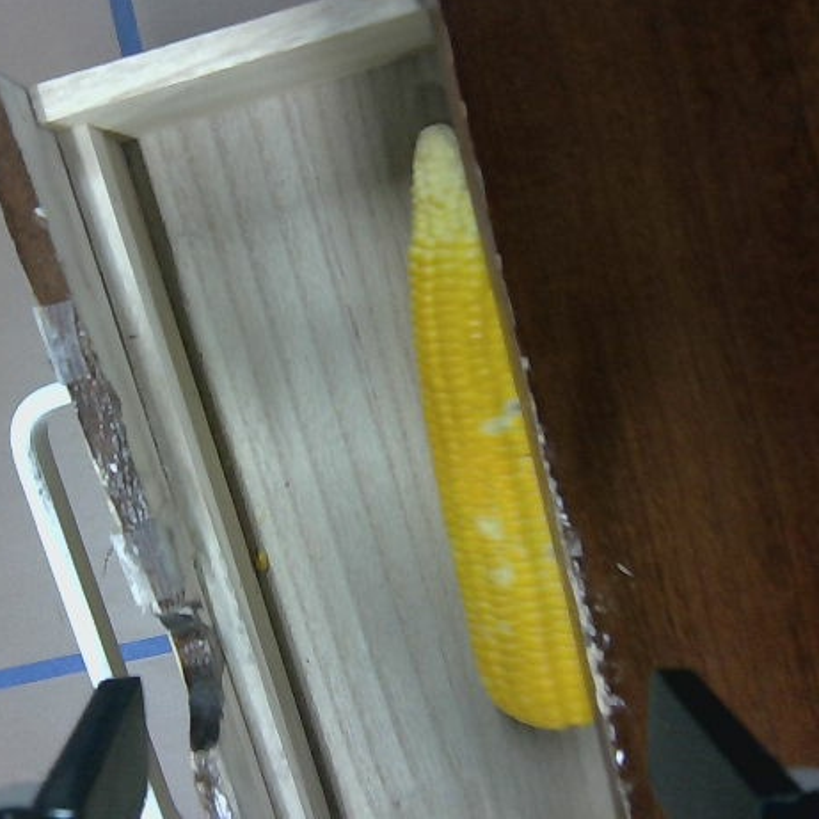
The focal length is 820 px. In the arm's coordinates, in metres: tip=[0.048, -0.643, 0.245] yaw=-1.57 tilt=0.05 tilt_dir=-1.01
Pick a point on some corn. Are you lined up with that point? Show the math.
Corn: pixel (521, 624)
Where the gripper would land: (350, 527)
Offset right in the image: about 0.046 m
Offset up in the image: about -0.017 m
Image right, in the arm's axes = (cos(yaw), sin(yaw)) = (cos(-1.57), sin(-1.57)) = (0.001, -1.000)
Image up, in the arm's axes = (-sin(yaw), cos(yaw)) = (1.000, 0.001)
Move = offset right * image right + offset up * image up = 0.046 * (0.001, -1.000) + (-0.017) * (1.000, 0.001) = (-0.017, -0.046) m
Target = tip + move = (0.048, -0.643) + (-0.017, -0.046) = (0.031, -0.689) m
Length of the move = sqrt((-0.017)^2 + (-0.046)^2) = 0.049 m
Lined up (within 0.02 m)? 0.049 >= 0.02, so no
